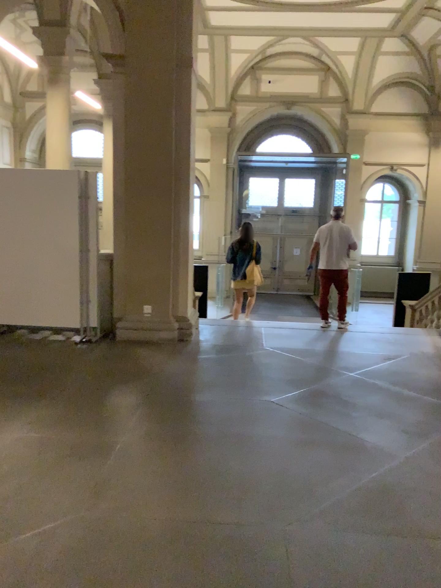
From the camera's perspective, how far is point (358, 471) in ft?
9.63

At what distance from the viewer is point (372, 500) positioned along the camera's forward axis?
2.63 metres

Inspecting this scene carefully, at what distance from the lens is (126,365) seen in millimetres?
4801

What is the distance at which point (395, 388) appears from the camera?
4.34 meters

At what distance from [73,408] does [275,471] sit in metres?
1.66

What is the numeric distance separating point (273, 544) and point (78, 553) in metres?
0.88

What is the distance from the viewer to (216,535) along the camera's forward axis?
90.8 inches

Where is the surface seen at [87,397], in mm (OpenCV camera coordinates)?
(-1080, 846, 3934)

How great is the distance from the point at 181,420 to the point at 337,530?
1.49m

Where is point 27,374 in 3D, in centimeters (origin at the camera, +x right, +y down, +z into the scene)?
(-173, 73, 436)

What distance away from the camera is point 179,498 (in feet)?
8.52

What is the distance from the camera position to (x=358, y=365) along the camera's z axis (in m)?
4.99

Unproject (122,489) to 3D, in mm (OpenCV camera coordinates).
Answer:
(-543, 1073, 2662)

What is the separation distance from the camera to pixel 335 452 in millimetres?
3152

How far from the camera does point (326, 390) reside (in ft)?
14.0

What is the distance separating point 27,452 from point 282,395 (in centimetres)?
205
